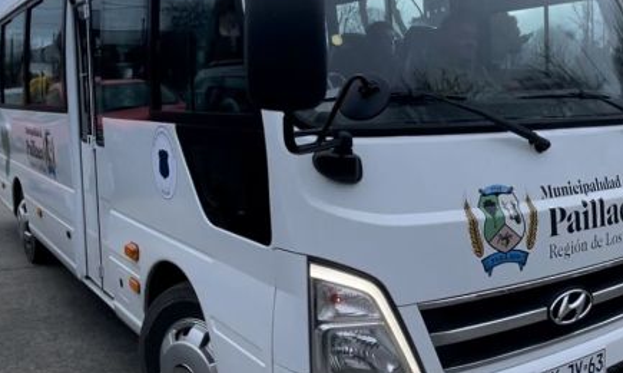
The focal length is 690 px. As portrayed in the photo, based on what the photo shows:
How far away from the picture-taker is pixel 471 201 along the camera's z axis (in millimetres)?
2363

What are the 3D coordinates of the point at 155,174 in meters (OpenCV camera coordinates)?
(-0.76, -0.06, 3.47)

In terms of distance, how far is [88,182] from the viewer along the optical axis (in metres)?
4.67

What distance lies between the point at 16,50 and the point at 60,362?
377 cm

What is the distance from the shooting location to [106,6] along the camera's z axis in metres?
4.20

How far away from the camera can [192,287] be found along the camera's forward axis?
316 centimetres

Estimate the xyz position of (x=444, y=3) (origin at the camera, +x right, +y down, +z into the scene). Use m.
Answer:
(0.56, -0.76, 2.81)

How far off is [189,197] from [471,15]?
4.76 feet

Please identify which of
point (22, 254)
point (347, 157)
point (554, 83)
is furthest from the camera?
point (22, 254)

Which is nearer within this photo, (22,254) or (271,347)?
(271,347)

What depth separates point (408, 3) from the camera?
8.99 ft

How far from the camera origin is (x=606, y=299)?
8.93ft

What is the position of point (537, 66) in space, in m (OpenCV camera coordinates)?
(0.99, -0.52, 2.91)

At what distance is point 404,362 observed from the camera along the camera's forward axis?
7.44ft

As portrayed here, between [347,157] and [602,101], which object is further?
[602,101]

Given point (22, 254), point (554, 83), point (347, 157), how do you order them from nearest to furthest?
point (347, 157) < point (554, 83) < point (22, 254)

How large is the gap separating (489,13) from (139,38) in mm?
1841

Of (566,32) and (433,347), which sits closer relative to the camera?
(433,347)

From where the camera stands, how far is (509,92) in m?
2.76

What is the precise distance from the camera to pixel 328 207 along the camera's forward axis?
2240 millimetres

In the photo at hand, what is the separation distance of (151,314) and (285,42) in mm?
1948

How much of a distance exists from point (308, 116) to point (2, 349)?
11.8 feet

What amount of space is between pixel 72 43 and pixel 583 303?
396cm
